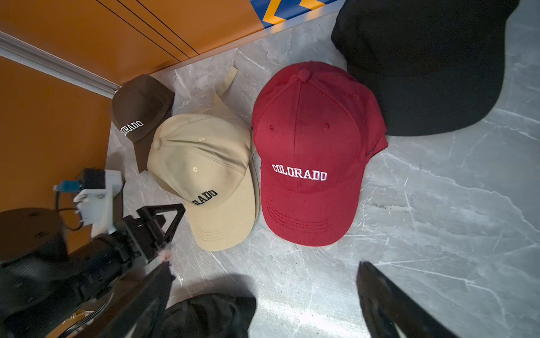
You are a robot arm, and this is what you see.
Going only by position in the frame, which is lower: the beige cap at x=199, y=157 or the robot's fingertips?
The robot's fingertips are lower in the frame.

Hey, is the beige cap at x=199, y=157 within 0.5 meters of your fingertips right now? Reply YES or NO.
YES.

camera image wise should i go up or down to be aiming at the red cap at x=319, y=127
It's up.

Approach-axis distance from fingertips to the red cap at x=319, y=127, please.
0.158 meters more.

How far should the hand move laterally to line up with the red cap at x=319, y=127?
Probably 0.064 meters right.

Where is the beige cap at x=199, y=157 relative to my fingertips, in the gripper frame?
Move 0.110 meters left, 0.043 meters down and 0.224 meters forward.

